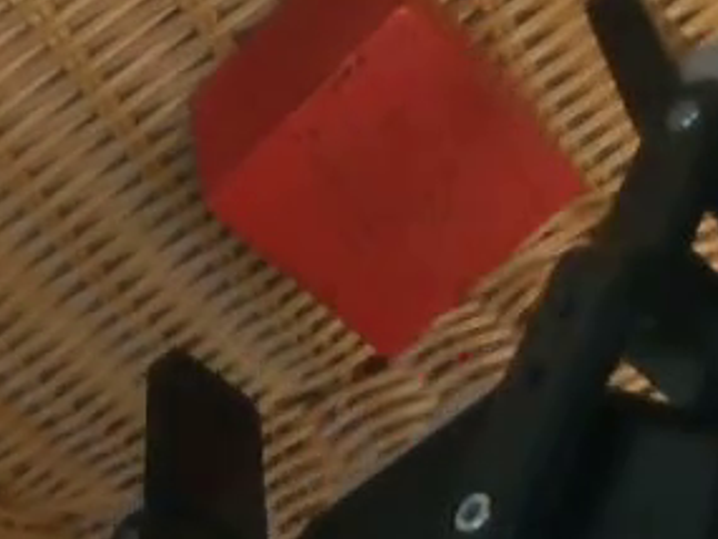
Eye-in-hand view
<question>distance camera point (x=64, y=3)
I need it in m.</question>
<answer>About 0.310 meters</answer>
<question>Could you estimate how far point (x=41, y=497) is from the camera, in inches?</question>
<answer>About 14.3 inches</answer>
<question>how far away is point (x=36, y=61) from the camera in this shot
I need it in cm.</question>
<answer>About 31.5 centimeters</answer>
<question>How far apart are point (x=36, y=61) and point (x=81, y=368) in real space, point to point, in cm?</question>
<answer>About 7.3 centimeters</answer>
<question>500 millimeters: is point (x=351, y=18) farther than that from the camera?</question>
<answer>Nope</answer>
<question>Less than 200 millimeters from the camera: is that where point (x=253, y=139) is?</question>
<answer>Nope</answer>
